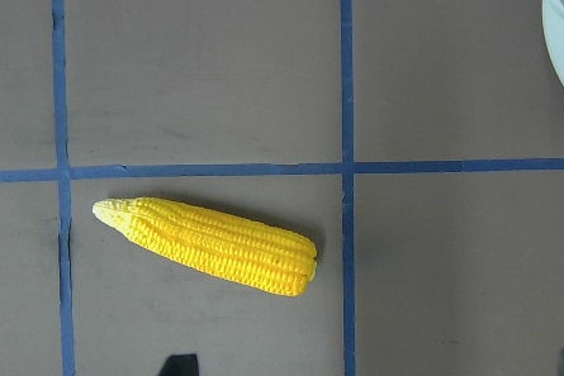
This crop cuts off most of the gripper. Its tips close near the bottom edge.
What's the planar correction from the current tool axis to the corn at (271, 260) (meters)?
left 0.056 m; down 0.054 m

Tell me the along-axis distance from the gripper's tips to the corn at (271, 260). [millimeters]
about 288 mm

